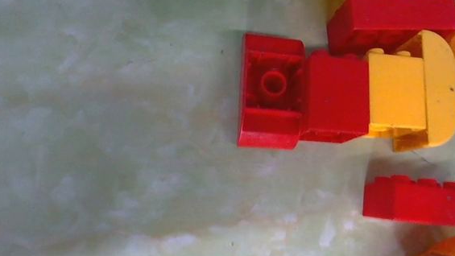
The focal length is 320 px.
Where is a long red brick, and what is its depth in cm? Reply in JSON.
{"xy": [432, 201], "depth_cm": 16.0}
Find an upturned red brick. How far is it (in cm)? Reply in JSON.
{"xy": [272, 90], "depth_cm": 16.6}
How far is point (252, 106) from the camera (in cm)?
16.2
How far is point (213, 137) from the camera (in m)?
0.176
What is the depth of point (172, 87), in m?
0.175
